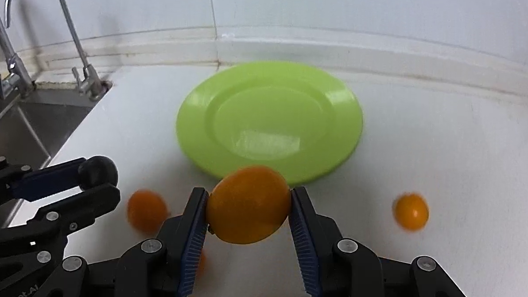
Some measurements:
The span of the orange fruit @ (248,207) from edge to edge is 3.6 centimetres.
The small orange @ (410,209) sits 19.5 centimetres from the camera.
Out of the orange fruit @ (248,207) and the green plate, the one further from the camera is the green plate.
